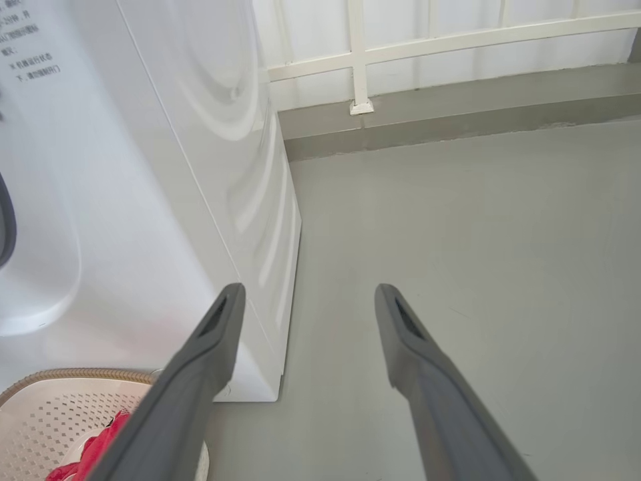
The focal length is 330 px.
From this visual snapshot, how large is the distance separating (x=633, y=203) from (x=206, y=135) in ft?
2.879

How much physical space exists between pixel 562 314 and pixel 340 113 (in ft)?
2.918

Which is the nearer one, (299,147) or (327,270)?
(327,270)

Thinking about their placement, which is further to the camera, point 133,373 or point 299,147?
point 299,147

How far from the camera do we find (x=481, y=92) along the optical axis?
44.48 inches

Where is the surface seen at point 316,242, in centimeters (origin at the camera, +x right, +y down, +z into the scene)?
(-1.1, 0.6, 78.0)

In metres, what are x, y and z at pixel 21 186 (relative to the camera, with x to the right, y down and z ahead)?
(-0.242, -0.044, 0.250)

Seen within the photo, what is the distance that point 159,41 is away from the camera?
249 millimetres

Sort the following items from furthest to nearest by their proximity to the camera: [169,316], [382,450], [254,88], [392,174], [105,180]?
[392,174], [254,88], [382,450], [169,316], [105,180]

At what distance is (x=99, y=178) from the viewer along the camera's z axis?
0.222m

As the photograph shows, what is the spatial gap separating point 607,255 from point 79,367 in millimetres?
891

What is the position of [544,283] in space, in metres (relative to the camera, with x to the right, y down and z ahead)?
(0.395, 0.077, 0.599)

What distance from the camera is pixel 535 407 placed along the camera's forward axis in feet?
1.440

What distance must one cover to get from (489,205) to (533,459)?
0.555 meters

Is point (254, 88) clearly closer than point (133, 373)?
No

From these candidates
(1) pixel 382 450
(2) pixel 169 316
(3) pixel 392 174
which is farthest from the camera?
(3) pixel 392 174

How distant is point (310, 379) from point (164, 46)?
46.4cm

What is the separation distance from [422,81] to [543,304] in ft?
3.126

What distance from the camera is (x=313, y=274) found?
69.9 cm

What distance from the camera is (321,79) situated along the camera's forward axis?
1.175m

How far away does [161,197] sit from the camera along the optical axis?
0.772ft

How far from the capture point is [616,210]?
0.718m

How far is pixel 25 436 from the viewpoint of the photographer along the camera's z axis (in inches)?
15.73
